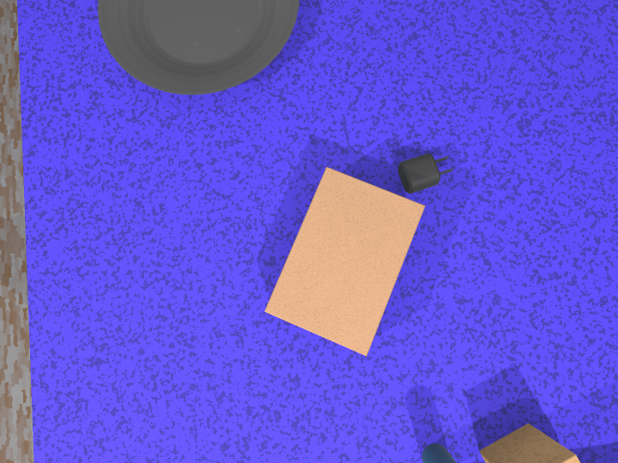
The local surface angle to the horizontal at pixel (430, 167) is 1 deg.
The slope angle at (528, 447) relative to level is 90 deg.
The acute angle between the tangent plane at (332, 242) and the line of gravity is 90 deg.
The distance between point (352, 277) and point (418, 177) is 116 millimeters.
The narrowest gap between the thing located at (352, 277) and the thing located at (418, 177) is 19 millimeters.
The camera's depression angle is 81 deg.
